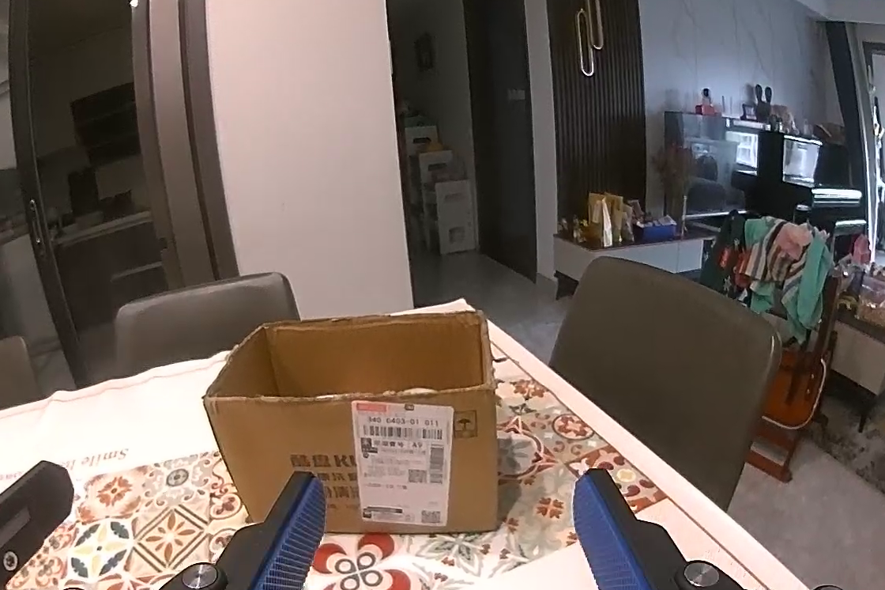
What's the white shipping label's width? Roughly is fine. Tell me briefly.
Around 7 centimeters across.

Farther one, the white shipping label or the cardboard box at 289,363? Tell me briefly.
The cardboard box, I'd say.

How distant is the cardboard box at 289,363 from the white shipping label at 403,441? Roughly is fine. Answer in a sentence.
It's about 20 centimeters.

